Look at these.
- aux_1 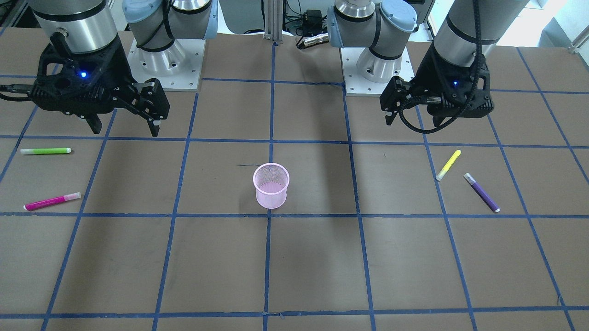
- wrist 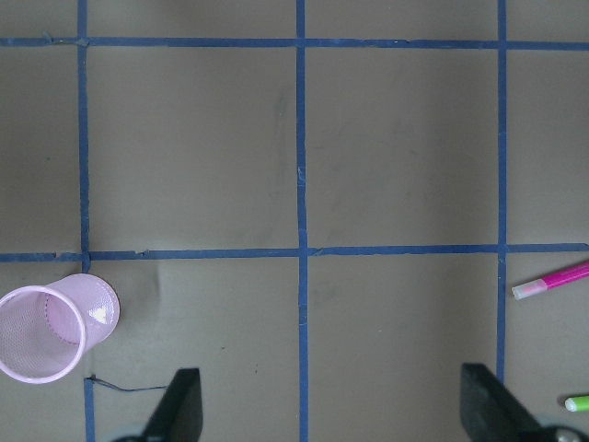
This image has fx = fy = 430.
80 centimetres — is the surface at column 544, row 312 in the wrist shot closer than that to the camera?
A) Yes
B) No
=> A)
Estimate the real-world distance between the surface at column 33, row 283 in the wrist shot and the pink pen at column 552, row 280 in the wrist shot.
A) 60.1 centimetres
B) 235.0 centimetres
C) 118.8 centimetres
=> A)
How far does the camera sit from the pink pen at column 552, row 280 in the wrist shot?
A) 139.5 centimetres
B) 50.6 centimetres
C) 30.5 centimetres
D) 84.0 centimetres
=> B)
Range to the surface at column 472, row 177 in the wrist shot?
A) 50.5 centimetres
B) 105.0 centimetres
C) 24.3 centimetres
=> A)
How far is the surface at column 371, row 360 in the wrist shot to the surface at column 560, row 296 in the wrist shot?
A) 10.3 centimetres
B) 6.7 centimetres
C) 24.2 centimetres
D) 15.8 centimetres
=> C)
